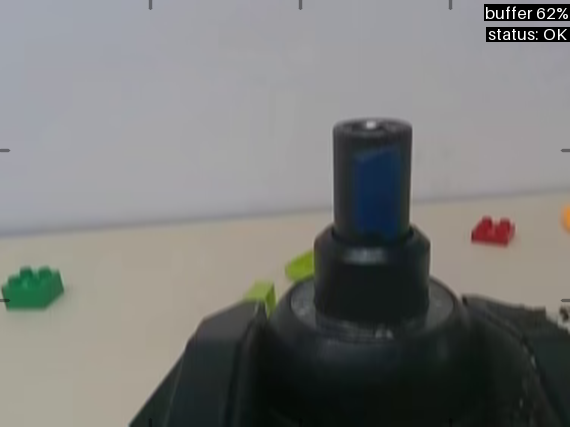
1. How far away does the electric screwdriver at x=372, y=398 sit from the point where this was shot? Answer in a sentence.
That's 2.9 in.
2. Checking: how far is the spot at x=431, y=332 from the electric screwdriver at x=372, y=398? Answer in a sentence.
That's roughly 0.5 in.
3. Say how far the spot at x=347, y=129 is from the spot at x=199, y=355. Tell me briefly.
Around 1.4 in, point to point.
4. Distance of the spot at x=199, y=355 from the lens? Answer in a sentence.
I'd estimate 3.0 in.
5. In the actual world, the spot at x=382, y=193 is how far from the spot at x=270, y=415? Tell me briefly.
Somewhere around 1.4 in.
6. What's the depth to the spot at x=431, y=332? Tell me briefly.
About 3.1 in.
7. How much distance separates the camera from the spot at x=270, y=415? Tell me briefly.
Looks like 3.3 in.
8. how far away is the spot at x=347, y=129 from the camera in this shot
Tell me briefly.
Maybe 3.1 in.
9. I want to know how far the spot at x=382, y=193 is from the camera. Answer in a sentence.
That's 3.1 in.
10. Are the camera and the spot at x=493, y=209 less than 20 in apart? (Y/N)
N.
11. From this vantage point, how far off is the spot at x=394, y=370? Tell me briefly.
3.0 in or so.
